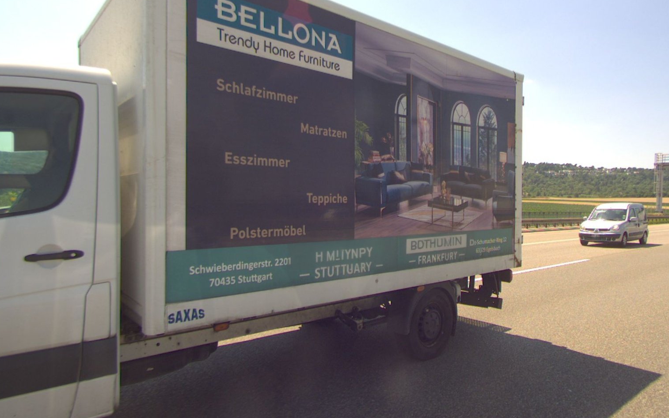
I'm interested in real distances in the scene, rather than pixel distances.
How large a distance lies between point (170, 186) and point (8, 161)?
148cm

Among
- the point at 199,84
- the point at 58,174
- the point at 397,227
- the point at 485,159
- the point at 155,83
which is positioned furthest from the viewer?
the point at 485,159

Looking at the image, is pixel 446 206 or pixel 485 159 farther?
pixel 485 159

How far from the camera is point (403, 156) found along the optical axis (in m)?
3.82

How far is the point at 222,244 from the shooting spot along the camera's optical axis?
293 cm

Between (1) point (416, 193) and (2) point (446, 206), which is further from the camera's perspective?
(2) point (446, 206)

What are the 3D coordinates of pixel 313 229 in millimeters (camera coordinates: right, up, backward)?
(-151, -146, -3216)

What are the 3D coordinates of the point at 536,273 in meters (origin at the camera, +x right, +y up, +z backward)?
(4.50, -1.38, -9.68)

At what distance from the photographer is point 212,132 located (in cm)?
297

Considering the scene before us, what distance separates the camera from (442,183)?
13.8 feet

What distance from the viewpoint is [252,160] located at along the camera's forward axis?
3.01 metres

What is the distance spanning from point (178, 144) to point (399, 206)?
187 cm

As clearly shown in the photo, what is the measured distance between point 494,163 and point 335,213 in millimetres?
2304

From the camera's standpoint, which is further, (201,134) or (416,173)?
(416,173)

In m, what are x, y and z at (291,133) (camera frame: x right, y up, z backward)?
(-0.30, 0.51, -3.09)

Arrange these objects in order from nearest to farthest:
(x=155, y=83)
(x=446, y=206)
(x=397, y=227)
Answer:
(x=155, y=83), (x=397, y=227), (x=446, y=206)

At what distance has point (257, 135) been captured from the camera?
2951 mm

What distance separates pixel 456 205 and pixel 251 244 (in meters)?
2.28

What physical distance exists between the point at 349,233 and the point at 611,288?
6926 mm

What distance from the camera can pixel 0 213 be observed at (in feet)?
7.32

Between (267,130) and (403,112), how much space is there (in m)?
1.36

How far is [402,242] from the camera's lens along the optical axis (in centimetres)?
384

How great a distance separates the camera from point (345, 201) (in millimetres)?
3415
